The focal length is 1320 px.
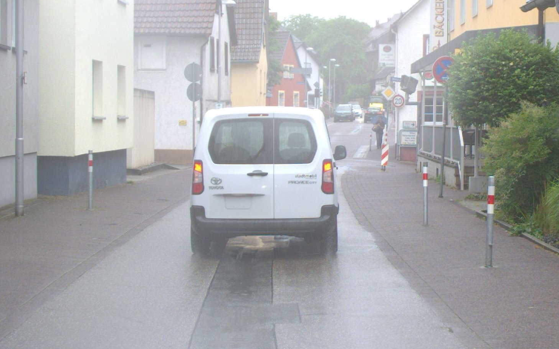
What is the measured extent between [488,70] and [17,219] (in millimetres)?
9693

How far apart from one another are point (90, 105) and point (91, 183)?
6.03ft

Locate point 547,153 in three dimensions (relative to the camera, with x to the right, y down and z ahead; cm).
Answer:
(388, -30, 1902)

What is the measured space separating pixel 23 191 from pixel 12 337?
1372 centimetres

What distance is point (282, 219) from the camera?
49.5 ft

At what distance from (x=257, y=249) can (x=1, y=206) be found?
7.70m

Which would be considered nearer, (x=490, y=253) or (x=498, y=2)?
(x=490, y=253)

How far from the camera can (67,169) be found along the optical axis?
26.8 metres

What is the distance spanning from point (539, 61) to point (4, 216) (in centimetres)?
1056

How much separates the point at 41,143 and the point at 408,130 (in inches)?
1396

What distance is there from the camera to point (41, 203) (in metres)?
24.3

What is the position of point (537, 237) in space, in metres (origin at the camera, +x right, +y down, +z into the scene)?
(3.34, 0.81, 17.05)

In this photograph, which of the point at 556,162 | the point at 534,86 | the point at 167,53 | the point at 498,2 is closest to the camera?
the point at 556,162

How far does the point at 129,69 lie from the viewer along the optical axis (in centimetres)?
3238

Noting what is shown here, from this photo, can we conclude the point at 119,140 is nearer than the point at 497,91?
No

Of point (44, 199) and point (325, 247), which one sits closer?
point (325, 247)

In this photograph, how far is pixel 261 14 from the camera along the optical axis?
225 feet

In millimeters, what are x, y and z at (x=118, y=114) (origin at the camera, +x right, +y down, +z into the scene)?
(-3655, -1348, 29931)

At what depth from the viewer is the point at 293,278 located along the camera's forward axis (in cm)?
1412

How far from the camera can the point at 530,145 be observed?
19.2 m

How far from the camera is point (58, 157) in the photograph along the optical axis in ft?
87.6

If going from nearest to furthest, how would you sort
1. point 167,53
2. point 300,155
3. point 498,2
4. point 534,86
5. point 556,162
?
point 300,155 → point 556,162 → point 534,86 → point 498,2 → point 167,53

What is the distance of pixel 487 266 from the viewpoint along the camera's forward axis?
14391 millimetres
